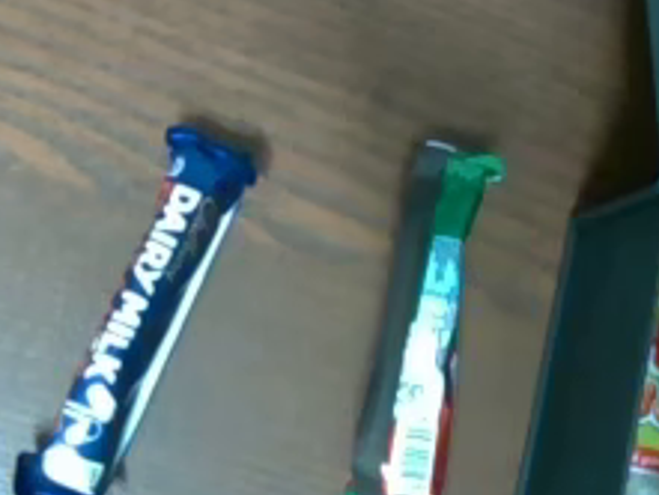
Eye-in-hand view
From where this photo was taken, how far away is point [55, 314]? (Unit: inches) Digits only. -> 14.3
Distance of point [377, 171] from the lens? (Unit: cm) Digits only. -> 38.8
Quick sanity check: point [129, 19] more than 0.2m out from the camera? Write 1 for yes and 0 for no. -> 1
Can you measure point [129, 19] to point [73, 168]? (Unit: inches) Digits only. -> 2.5
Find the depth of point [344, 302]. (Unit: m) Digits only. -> 0.381
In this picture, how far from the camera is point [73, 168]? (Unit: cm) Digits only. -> 37.1
